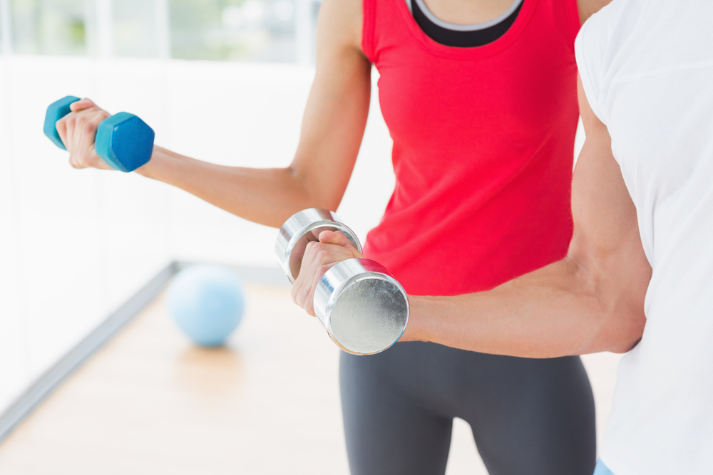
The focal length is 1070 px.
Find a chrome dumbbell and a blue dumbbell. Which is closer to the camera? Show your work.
Chrome dumbbell: at (346, 288), depth ≈ 107.5 cm
Blue dumbbell: at (110, 137), depth ≈ 140.0 cm
Comparison: 107.5 < 140.0
Closer to the camera: chrome dumbbell
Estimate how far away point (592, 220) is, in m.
1.23
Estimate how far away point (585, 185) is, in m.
1.22
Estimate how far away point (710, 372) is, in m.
1.06
